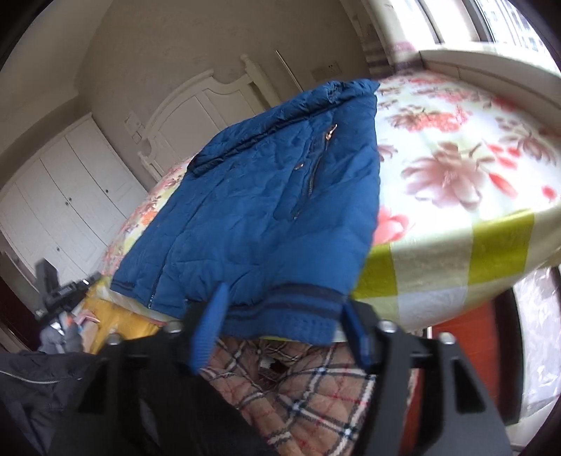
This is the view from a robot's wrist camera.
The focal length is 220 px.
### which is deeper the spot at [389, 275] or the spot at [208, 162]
spot at [208, 162]

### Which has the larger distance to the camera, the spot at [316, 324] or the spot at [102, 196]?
spot at [102, 196]

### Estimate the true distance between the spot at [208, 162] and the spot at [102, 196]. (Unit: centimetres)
223.2

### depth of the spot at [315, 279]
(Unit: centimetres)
9.9

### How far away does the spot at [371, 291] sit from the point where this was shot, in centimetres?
13.3

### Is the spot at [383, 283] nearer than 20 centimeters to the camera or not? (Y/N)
Y

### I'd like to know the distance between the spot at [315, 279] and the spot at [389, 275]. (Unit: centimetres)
5.6

